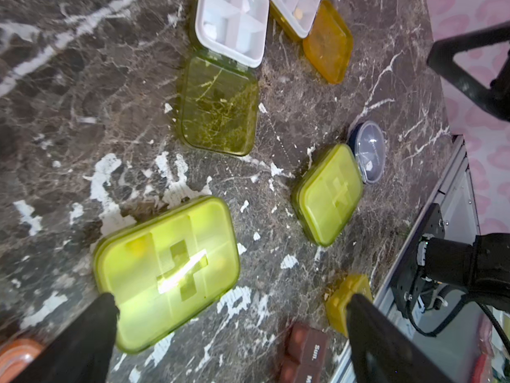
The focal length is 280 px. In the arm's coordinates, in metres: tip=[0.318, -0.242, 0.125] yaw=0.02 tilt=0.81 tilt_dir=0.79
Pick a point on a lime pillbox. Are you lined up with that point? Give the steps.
Lime pillbox: at (170, 267)
Where the gripper would land if lowered vertically: (137, 246)
Offset right in the picture ≈ 0.021 m
Offset up in the picture ≈ -0.016 m
Picture right, in the arm's axes = (cos(yaw), sin(yaw)) = (cos(0.02), sin(0.02)) = (1.000, 0.020)
Picture up, in the arm's axes = (-sin(yaw), cos(yaw)) = (-0.020, 1.000)
Move = offset right × picture right + offset up × picture up = 0.021 × (1.000, 0.020) + (-0.016) × (-0.020, 1.000) = (0.021, -0.016) m
New position = tip + move = (0.318, -0.242) + (0.021, -0.016) = (0.339, -0.258) m
Length of the move = √(0.021² + (-0.016)²) = 0.026 m
Lined up (within 0.02 m)? 0.026 ≥ 0.02, so no
